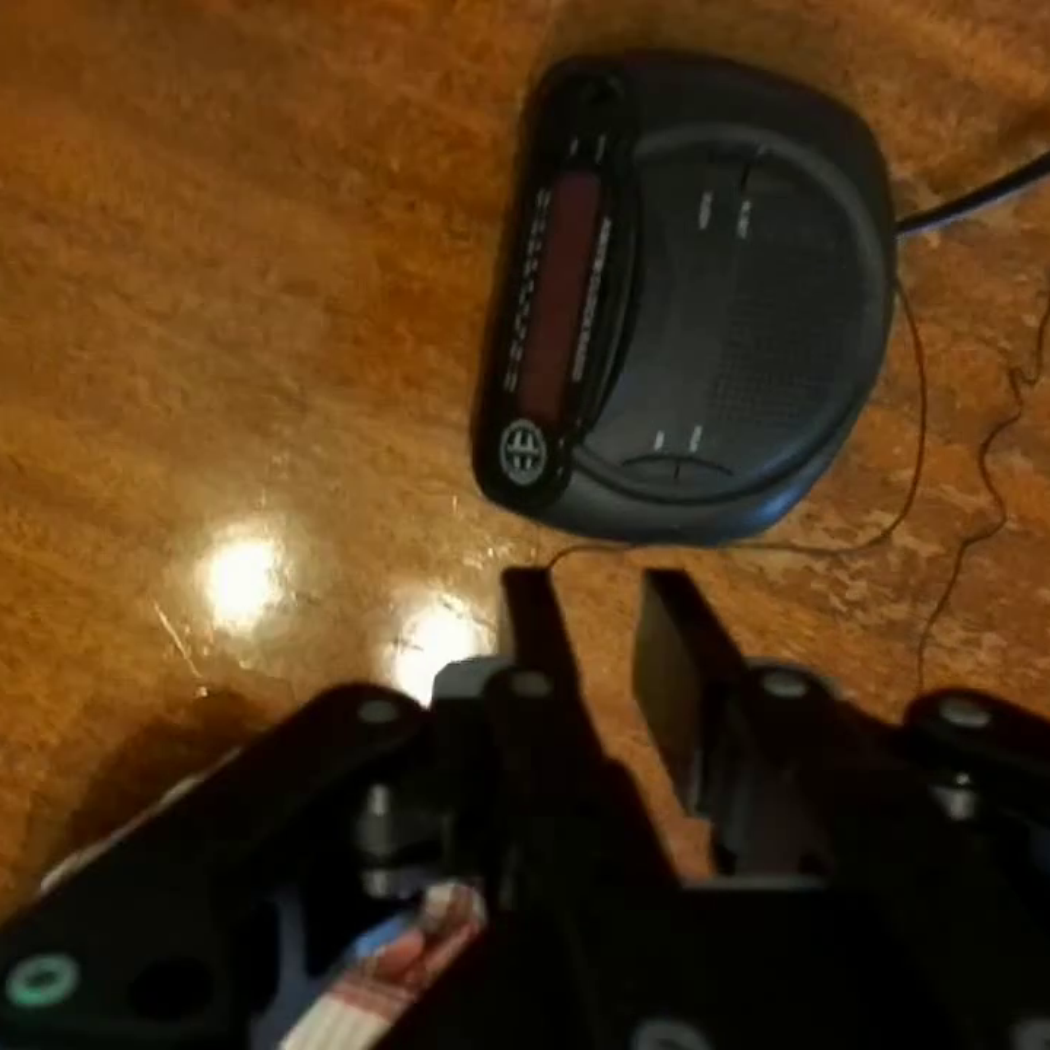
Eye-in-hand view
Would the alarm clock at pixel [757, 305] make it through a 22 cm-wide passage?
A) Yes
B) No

A) Yes

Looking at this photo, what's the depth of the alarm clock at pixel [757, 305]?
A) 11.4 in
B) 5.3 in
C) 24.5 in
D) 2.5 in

A) 11.4 in

